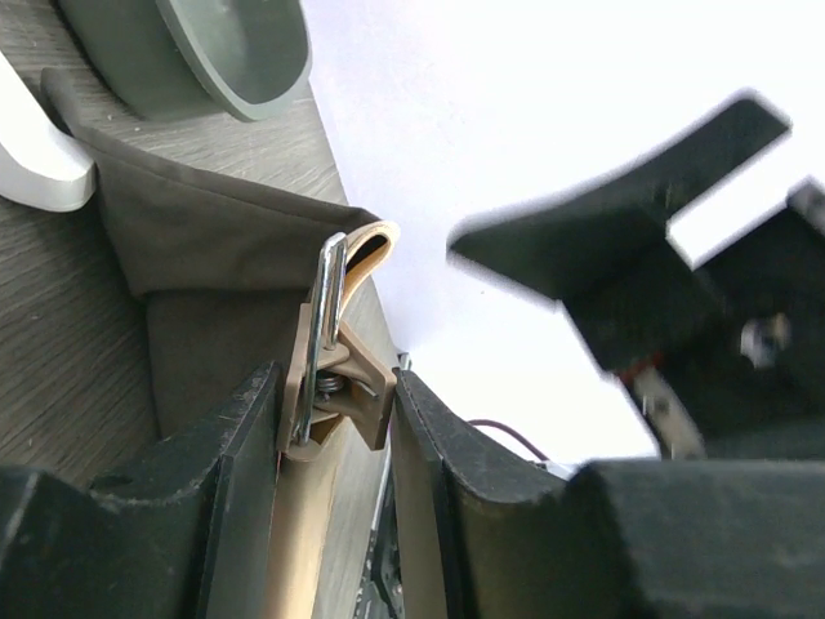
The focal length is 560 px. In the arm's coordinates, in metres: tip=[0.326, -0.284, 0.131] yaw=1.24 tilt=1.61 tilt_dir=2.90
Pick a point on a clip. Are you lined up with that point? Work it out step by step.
Clip: pixel (339, 383)
Where the gripper would land if it went straight down: (332, 379)
Offset right in the picture ≈ -0.001 m
Offset up in the picture ≈ -0.003 m
Picture right, in the arm's axes = (cos(yaw), sin(yaw)) = (cos(1.24), sin(1.24)) = (0.325, 0.946)
Picture up, in the arm's axes = (-sin(yaw), cos(yaw)) = (-0.946, 0.325)
Move = offset right × picture right + offset up × picture up = -0.001 × (0.325, 0.946) + (-0.003) × (-0.946, 0.325) = (0.003, -0.002) m
Goal = tip + move = (0.326, -0.284) + (0.003, -0.002) = (0.329, -0.286) m
Distance to move = √(0.003² + (-0.002)²) = 0.004 m
Lined up (within 0.02 m)? 0.004 < 0.02, so yes
